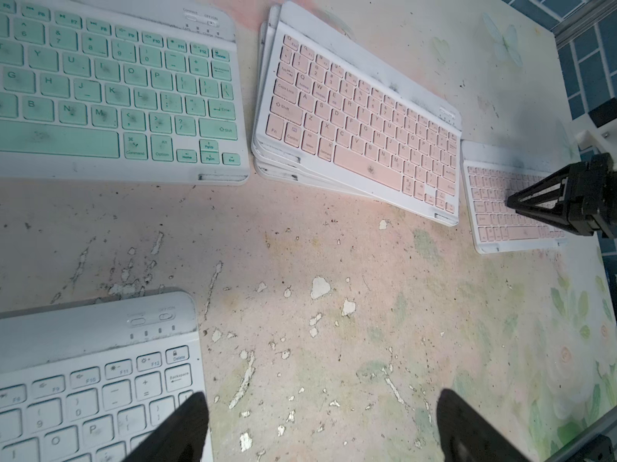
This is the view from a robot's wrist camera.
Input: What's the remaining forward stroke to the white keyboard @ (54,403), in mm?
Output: 34 millimeters.
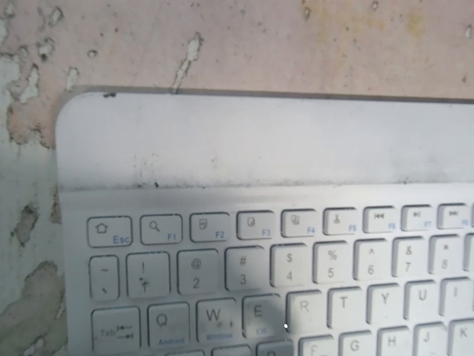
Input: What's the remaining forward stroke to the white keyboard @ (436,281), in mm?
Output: 23 millimeters.
